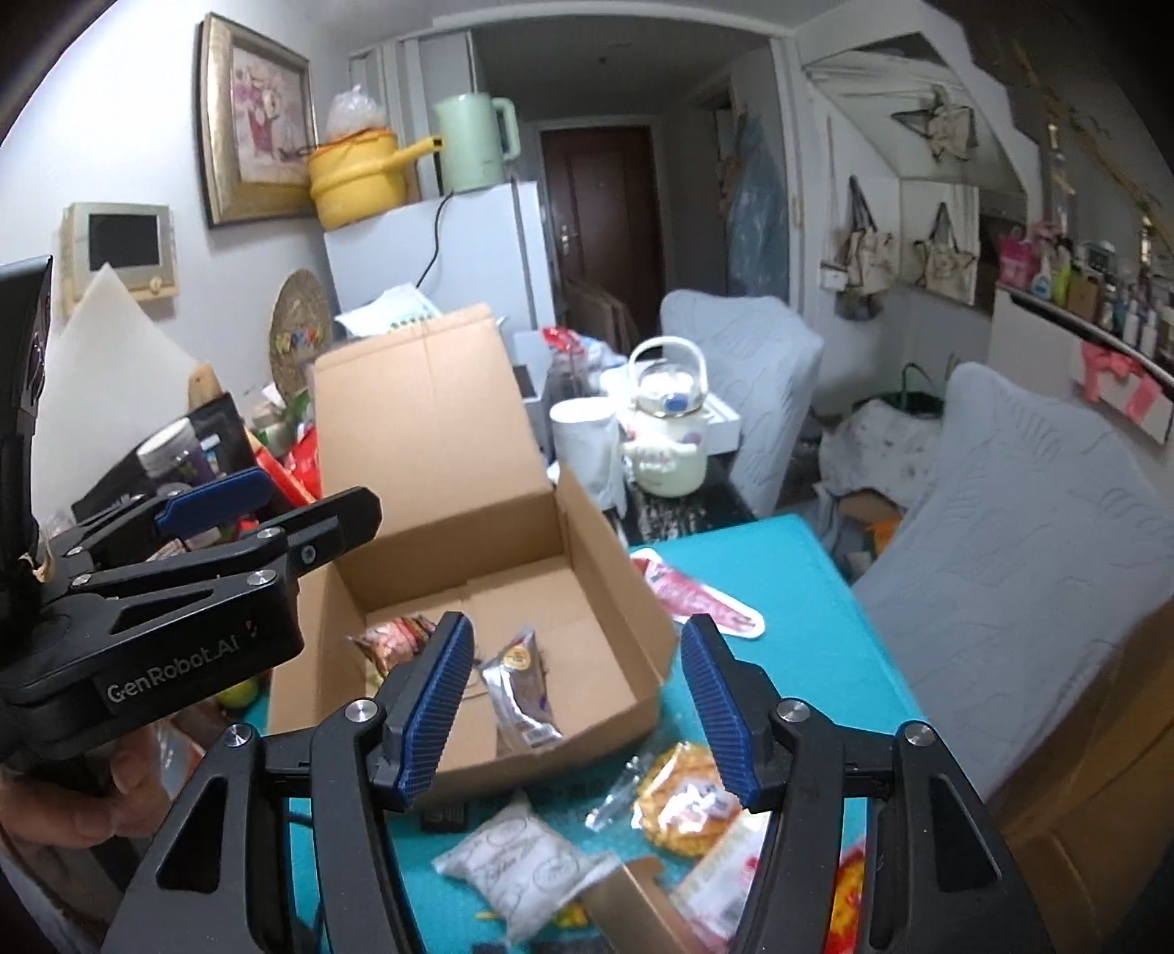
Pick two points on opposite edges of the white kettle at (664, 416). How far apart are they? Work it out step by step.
Real size ≈ 8.7 cm
Opposite edges: (631, 416), (705, 417)
Size in pixels = sqrt((705 - 631)^2 + (417 - 416)^2) = 74 px
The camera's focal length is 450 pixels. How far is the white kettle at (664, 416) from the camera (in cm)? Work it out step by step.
Depth = focal length * real size / size in pixels = 450 * 8.7 / 74 = 52.9 cm
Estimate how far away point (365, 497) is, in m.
0.134
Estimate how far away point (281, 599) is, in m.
0.075
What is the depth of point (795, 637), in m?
0.354
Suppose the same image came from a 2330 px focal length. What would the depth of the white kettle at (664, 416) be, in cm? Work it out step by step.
Depth = focal length * real size / size in pixels = 2330 * 8.7 / 74 = 273.9 cm
